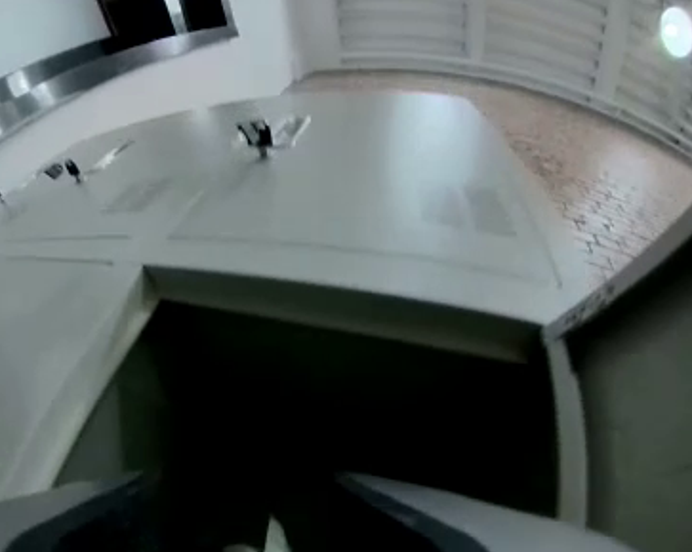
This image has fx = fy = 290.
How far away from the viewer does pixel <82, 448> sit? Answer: 0.100 meters
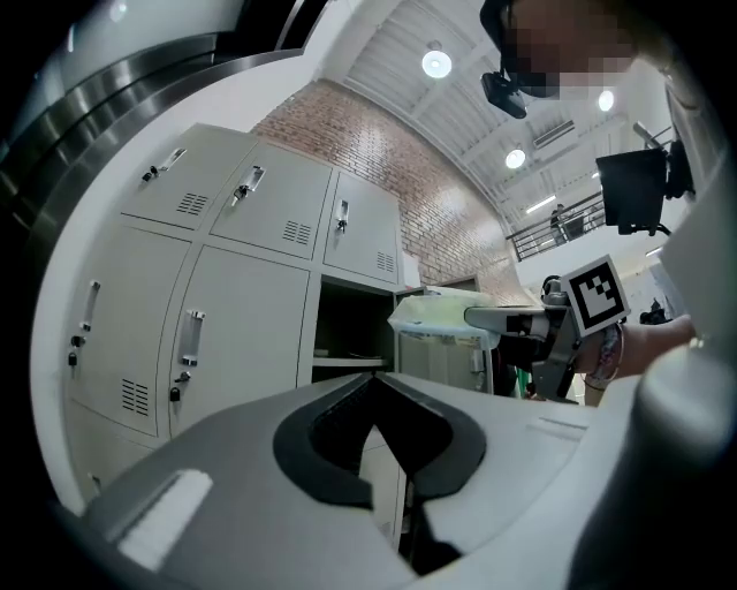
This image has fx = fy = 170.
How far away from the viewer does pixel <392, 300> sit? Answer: 0.562 meters
